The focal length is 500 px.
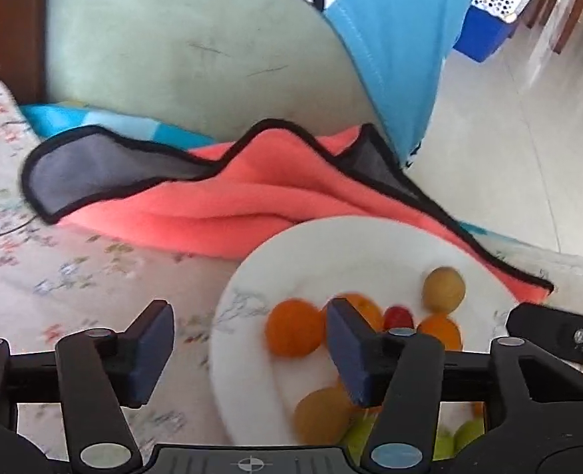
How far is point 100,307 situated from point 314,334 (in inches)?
4.44

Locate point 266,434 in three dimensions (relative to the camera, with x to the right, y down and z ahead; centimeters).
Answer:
(-1.0, 9.0, 21.5)

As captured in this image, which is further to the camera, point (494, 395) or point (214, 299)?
point (214, 299)

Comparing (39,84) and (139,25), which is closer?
(139,25)

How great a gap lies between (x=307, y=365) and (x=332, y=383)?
0.64 inches

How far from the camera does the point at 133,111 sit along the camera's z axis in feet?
1.27

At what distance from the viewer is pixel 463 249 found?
0.34 metres

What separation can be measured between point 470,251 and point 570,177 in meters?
1.12

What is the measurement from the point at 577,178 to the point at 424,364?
1410 mm

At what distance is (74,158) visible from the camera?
0.28 meters

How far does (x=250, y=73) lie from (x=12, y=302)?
22.8 cm

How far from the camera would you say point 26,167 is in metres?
0.28

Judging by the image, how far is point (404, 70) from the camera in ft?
1.06

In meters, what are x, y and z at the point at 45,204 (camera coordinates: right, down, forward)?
(-0.153, -0.019, 0.284)

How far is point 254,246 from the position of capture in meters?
0.30

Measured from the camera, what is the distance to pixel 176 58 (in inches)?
13.82

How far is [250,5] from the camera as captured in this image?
1.027ft

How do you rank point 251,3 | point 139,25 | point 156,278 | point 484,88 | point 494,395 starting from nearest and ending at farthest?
point 494,395 → point 156,278 → point 251,3 → point 139,25 → point 484,88

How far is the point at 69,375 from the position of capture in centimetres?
8.1

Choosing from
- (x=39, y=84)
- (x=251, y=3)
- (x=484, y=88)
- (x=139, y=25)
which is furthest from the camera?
(x=484, y=88)

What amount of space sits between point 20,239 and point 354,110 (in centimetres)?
24.3

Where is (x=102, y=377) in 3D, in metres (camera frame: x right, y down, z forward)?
(-0.033, 0.026, 0.082)

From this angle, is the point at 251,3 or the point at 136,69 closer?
the point at 251,3
